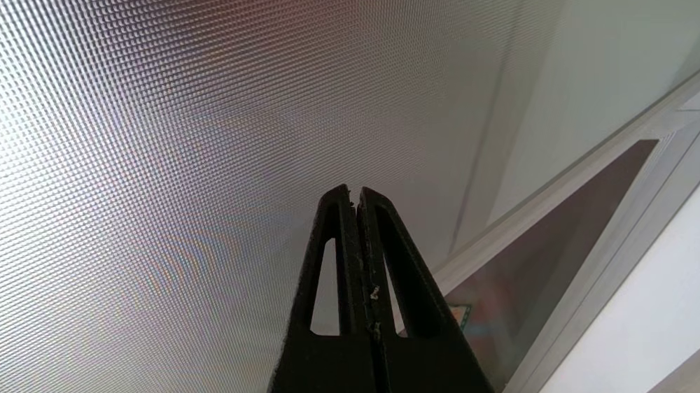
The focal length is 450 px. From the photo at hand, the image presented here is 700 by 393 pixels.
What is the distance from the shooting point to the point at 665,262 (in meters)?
0.583

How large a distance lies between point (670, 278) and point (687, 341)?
7.5cm

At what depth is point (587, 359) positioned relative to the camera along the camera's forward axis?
2.482 ft

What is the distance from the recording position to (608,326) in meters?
0.697

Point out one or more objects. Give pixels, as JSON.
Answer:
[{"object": "dimpled panel", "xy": [110, 136]}]

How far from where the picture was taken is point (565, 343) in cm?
77.9

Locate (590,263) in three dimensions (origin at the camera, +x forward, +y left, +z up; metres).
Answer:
(0.624, -0.319, -0.090)

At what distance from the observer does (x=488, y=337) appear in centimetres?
76.7

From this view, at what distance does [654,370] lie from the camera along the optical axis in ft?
2.007

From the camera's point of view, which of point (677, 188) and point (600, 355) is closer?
point (677, 188)

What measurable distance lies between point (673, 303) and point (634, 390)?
6.21 inches

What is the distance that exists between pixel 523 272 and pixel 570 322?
0.169 metres

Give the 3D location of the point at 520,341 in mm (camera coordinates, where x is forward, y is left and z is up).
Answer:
(778, -287, -246)

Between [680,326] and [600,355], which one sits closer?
[680,326]

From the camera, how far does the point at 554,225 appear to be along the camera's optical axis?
57.1 cm

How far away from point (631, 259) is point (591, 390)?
27.2 cm

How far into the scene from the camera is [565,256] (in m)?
0.617
